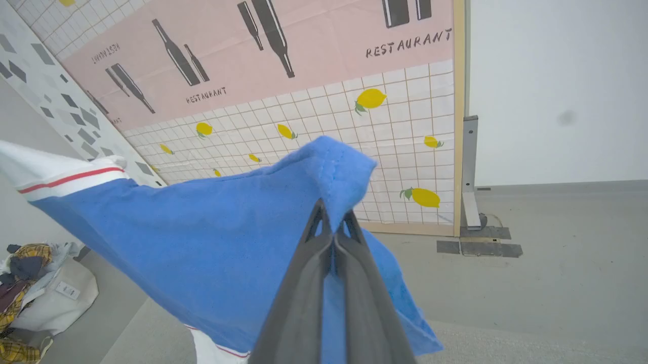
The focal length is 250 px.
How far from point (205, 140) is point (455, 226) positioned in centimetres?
92.4

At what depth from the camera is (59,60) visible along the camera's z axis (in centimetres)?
84.7

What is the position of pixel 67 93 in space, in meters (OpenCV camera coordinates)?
(-1.044, -0.356, 0.965)

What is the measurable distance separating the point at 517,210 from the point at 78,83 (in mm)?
1678

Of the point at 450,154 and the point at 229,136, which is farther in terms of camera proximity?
the point at 229,136

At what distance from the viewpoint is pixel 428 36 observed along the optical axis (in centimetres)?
49.6

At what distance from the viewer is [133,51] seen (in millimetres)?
729

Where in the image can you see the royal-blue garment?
(212,243)

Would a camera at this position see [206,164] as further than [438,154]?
Yes

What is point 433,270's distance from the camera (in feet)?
2.676

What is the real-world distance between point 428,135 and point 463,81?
149 mm

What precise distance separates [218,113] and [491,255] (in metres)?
0.983

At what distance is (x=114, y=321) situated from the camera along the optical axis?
1126 mm

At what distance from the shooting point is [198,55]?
0.678 m

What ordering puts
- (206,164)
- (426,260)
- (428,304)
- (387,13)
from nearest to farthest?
1. (387,13)
2. (428,304)
3. (426,260)
4. (206,164)

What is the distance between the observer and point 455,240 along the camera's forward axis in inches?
33.98

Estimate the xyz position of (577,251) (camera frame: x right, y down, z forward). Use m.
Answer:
(0.747, 0.208, 0.705)

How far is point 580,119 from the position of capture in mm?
669
